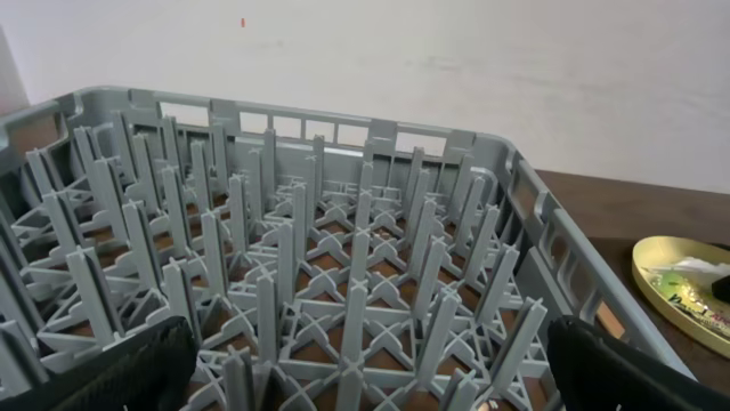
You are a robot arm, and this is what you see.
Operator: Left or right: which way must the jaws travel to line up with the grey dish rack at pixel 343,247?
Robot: left
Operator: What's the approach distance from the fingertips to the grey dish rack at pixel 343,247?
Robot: 24.8 cm
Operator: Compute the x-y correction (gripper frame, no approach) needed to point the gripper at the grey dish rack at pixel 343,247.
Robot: left 2.4 cm and down 13.0 cm
